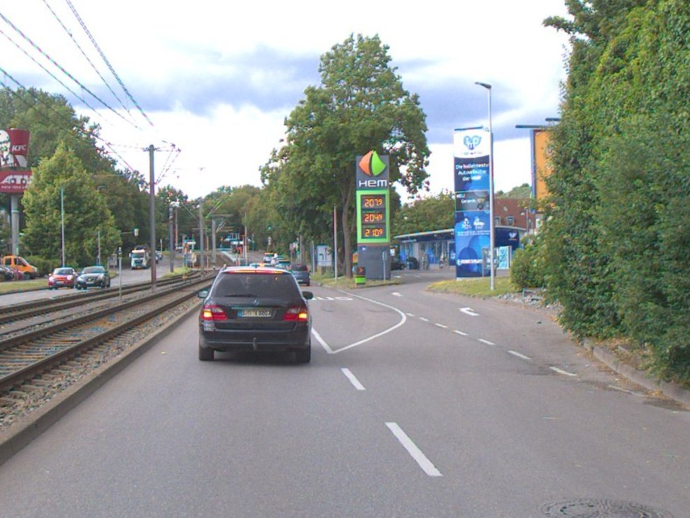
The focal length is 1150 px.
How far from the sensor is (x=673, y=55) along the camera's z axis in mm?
14454

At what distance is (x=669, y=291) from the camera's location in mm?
13707

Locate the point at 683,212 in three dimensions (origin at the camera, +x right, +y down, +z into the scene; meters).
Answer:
(3.71, -0.49, 12.79)

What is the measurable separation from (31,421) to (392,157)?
66.7 m

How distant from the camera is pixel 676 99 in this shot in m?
13.8

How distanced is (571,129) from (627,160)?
26.1ft

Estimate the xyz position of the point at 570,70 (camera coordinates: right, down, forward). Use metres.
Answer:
(4.40, -3.51, 22.68)

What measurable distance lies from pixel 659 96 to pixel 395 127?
66.1m

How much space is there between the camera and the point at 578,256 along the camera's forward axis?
22125 mm

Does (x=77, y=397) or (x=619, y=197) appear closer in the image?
(x=77, y=397)

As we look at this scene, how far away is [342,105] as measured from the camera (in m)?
79.6

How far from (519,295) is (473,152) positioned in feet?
68.0

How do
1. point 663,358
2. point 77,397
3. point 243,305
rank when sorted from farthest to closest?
1. point 243,305
2. point 663,358
3. point 77,397

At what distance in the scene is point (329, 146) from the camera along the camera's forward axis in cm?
7427

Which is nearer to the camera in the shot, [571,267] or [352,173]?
[571,267]

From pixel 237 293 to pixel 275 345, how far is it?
3.15 ft

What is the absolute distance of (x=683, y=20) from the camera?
14.2m

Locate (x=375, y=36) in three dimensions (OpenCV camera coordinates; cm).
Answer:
(190, -1353, 7349)

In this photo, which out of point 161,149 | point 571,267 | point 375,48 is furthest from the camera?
point 375,48

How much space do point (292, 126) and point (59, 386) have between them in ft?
205

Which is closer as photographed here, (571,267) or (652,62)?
(652,62)

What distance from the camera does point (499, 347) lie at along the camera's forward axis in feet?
72.1

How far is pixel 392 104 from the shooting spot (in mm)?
72912
